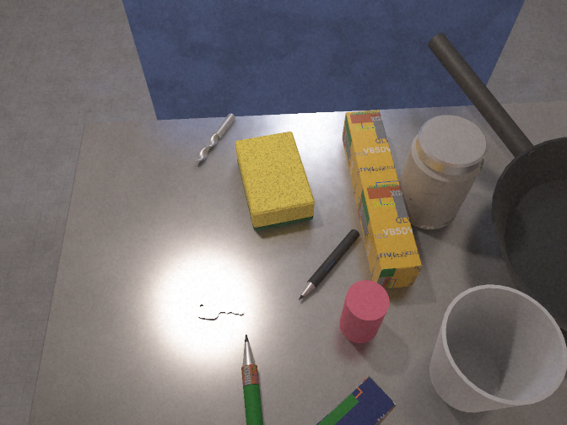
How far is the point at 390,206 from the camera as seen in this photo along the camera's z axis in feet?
1.627

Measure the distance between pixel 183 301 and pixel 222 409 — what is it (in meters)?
0.107

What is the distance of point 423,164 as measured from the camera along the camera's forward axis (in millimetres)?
462

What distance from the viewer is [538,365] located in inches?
15.53

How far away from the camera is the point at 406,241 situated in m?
0.475

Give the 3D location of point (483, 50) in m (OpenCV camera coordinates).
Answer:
(0.394, -0.320, 1.005)

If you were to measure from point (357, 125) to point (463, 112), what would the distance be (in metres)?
0.158

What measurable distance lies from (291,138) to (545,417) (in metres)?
0.354

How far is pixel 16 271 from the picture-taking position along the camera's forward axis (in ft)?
3.990

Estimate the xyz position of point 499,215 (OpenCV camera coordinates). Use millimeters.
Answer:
(217, 3, 511)

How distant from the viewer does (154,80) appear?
3.327ft

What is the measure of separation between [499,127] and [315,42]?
503 mm

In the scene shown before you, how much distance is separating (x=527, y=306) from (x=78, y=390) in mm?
379

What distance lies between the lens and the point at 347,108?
1.117 m

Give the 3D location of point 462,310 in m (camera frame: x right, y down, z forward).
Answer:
(0.146, 0.080, 0.416)

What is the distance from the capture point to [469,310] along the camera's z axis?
0.420m

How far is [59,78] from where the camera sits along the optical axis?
1567 mm

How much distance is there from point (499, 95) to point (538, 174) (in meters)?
1.097
